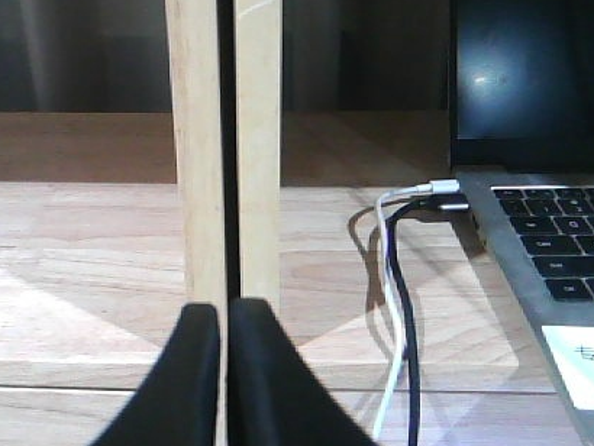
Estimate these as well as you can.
* **the spot at pixel (470, 222) distance to camera:** 17.7 inches
* **Distance (the spot at pixel (470, 222), the spot at pixel (94, 216)):** 9.1 inches
* **distance camera to the spot at pixel (468, 271):** 16.1 inches
